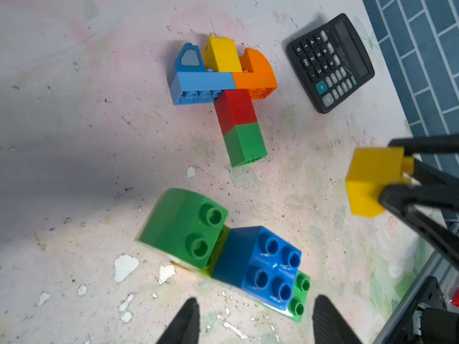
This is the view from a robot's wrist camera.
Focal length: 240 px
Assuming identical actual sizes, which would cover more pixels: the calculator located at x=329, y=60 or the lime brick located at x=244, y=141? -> The lime brick
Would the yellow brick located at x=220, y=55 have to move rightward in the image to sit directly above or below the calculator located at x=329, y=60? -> Yes
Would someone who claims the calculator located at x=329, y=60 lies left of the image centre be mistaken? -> Yes
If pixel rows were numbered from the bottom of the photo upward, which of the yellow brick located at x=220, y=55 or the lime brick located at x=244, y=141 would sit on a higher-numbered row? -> The yellow brick
